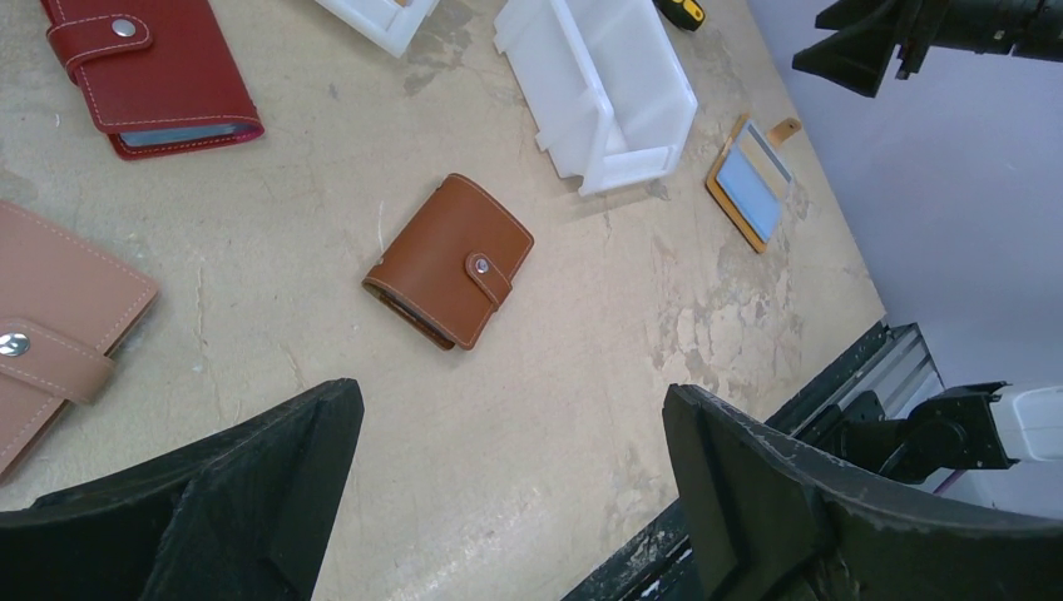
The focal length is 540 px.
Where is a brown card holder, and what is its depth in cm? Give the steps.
Location: (440, 276)
Opposite edges: (407, 225), (503, 300)
Size in the image = sqrt((503 - 407)**2 + (300 - 225)**2) = 122 px
Physical size ~ 7.9 cm
Distance = focal length * physical size / size in the image = 540 * 7.9 / 122 = 35.0 cm
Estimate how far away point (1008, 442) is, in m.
0.43
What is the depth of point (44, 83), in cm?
26.9
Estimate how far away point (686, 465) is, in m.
0.13
